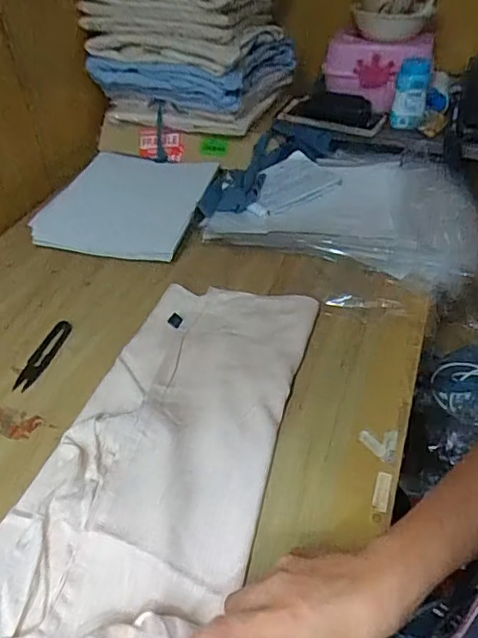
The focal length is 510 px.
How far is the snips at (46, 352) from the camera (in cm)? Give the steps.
Edge pixels: (68, 322), (14, 391)
True size ≈ 9.8 cm
Size in the image = √((68 − 14)² + (391 − 322)²) = 88 px
Distance from the camera = focal length × true size ÷ size in the image = 510 × 9.8 ÷ 88 = 56.8 cm
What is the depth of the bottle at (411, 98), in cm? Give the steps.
Edge pixels: (418, 57), (404, 130)
True size ≈ 11.4 cm
Size in the image = √((418 − 404)² + (130 − 57)²) = 74 px
Distance from the camera = focal length × true size ÷ size in the image = 510 × 11.4 ÷ 74 = 78.6 cm
